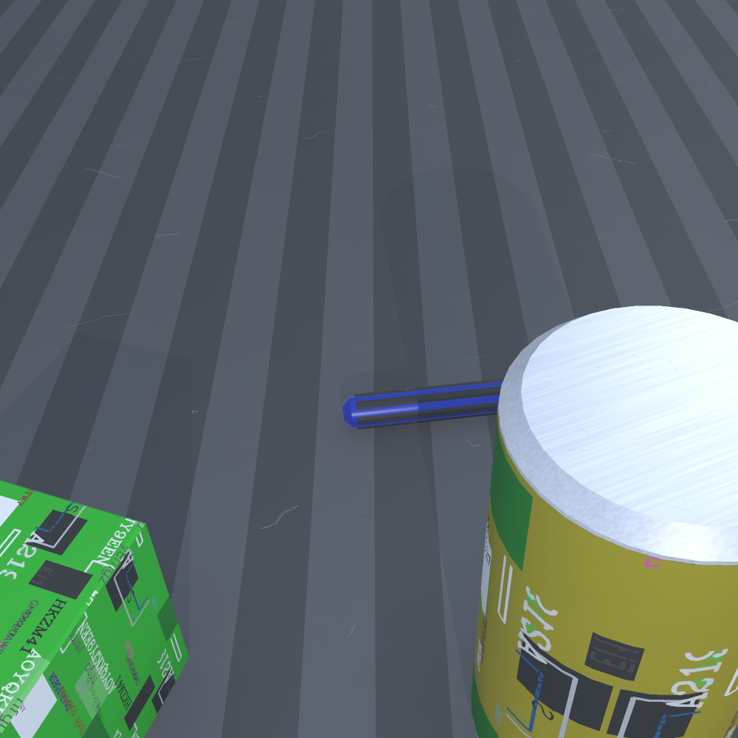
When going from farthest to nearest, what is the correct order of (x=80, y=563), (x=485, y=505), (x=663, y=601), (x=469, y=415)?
(x=469, y=415) → (x=485, y=505) → (x=80, y=563) → (x=663, y=601)

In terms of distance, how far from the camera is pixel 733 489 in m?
0.148

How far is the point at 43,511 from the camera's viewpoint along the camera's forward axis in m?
0.222

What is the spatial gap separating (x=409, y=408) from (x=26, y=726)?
173mm

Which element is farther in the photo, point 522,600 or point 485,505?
point 485,505

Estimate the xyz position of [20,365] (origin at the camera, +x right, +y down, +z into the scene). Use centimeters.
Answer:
(-14.4, -0.1, 36.4)

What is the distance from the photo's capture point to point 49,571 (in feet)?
0.683

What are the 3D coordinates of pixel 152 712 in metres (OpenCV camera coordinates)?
(-0.061, 0.096, 0.246)

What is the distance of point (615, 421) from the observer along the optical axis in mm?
161

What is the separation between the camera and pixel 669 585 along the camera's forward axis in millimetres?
148

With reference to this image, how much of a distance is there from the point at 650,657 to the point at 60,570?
0.438 feet

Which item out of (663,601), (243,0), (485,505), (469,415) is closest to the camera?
(663,601)

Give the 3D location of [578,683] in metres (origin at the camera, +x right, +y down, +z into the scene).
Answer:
(0.042, 0.063, 0.178)

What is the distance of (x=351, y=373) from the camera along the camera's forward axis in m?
0.354

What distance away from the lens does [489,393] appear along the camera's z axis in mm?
326

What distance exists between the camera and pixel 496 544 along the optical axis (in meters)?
0.182

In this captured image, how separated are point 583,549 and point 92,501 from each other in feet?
0.678

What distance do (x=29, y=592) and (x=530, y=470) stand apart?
0.401ft

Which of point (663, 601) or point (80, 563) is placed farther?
point (80, 563)

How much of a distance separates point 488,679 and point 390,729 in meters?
0.046

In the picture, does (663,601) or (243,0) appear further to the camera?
(243,0)

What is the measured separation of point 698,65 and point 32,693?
0.535 meters

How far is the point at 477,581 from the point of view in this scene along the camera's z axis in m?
0.279
